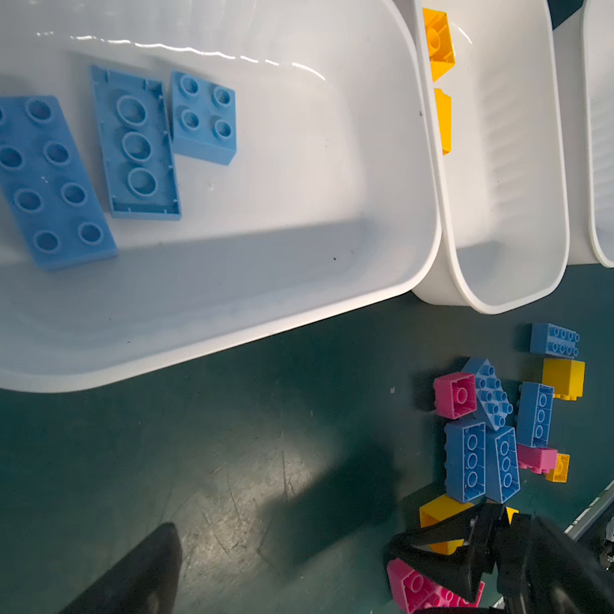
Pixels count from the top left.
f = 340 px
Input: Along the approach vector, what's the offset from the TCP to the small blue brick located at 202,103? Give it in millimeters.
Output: Roughly 151 mm.
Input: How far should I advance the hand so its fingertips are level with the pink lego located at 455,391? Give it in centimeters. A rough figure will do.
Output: 18 cm or so.
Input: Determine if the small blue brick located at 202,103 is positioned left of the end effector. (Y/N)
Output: Y
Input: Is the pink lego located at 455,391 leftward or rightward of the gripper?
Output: Right, that's it.
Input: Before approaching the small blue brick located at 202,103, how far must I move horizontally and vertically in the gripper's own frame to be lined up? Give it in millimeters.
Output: The gripper should go 75 mm to the left and 108 mm up.
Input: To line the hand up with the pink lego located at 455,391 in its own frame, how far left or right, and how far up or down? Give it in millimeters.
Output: The alignment correction needed for the pink lego located at 455,391 in the gripper's frame is 93 mm to the right and 87 mm down.
